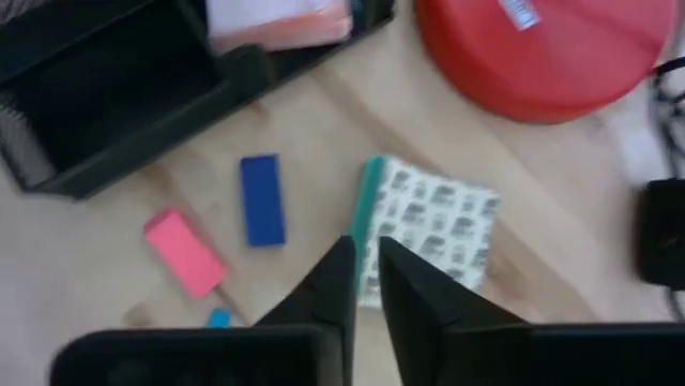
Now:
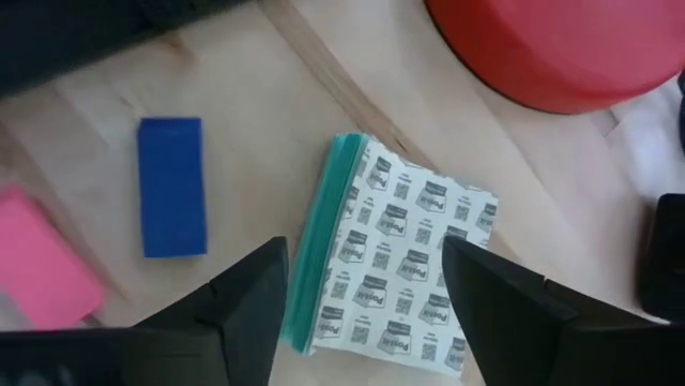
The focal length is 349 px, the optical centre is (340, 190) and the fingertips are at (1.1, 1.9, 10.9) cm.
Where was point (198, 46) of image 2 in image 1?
[272, 105]
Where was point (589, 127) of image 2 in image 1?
[576, 131]
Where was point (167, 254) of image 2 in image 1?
[262, 244]
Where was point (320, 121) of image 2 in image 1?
[357, 149]
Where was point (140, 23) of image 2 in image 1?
[235, 100]
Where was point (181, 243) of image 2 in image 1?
[271, 237]
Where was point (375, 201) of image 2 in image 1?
[399, 201]
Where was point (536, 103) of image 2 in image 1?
[525, 119]
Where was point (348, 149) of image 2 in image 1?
[376, 167]
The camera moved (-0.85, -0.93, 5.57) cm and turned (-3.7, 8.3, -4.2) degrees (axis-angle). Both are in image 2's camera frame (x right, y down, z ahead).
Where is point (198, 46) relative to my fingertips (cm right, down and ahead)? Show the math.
Match in image 1: (272, 105)
Lens distortion: small
With the camera's turn undone = (272, 105) rotated by (3.7, -8.3, 4.2) degrees = (224, 70)
Parallax in x = 224 - 198 = 26 px
Pixels from centre = 224 - 340 = -116 px
Depth = (focal length · move right - pixels from centre · move ahead) / parallax = (349 · (-0.85) - (-116) · 5.57) / 26 = (-296.65 - (-646.12)) / 26 = 349.47 / 26 = 13.4 cm
Right of the camera = (x - centre x) · depth / focal length = (198 - 340) · 13.4 / 349 = -5.5 cm
Down from the camera = (y - centre y) · depth / focal length = (46 - 190) · 13.4 / 349 = -5.5 cm
From the fingertips = (right, down, depth) - fingertips = (-5.5, -5.5, 13.4) - (1.1, 1.9, 10.9) = (-6.6, -7.4, 2.5) cm
Is that point where the fingertips would close? no
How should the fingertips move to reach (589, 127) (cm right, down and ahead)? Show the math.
Match in image 1: (576, 131)
Lens distortion: small
With the camera's turn undone = (576, 131) rotated by (3.7, -8.3, 4.2) degrees = (515, 128)
Parallax in x = 515 - 589 = -74 px
Pixels from centre = 515 - 340 = 175 px
Depth = (focal length · move right - pixels from centre · move ahead) / parallax = (349 · (-0.85) - 175 · 5.57) / (-74) = (-296.65 - 974.75) / (-74) = -1271.4 / (-74) = 17.2 cm
Right of the camera ≈ 12.4 cm
Down from the camera ≈ -3.2 cm
From the fingertips = (right, down, depth) - fingertips = (12.4, -3.2, 17.2) - (1.1, 1.9, 10.9) = (11.3, -5.1, 6.3) cm
Is that point where the fingertips would close? no
